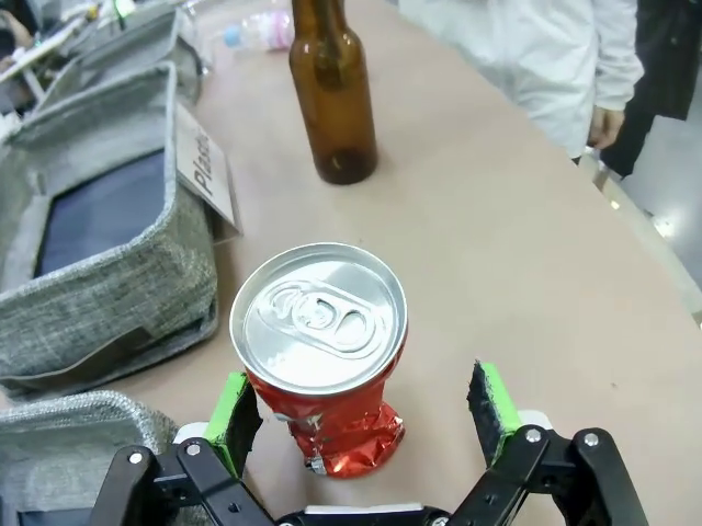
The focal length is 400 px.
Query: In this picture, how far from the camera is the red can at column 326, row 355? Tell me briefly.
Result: From the lens, the red can at column 326, row 355 is about 0.107 m away.
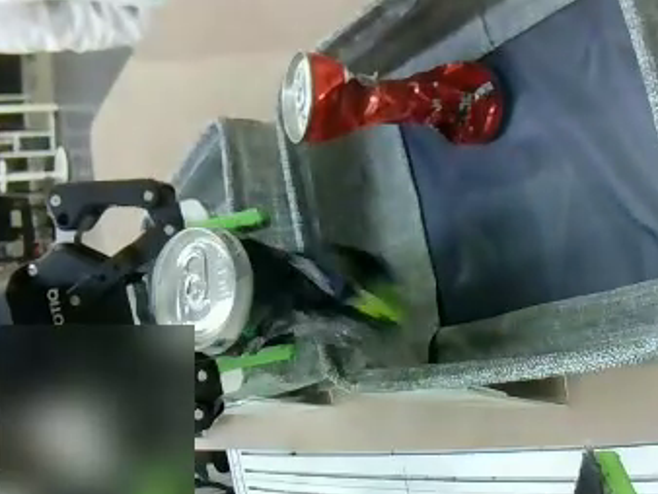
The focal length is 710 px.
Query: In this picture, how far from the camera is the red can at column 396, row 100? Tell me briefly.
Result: From the lens, the red can at column 396, row 100 is about 0.392 m away.
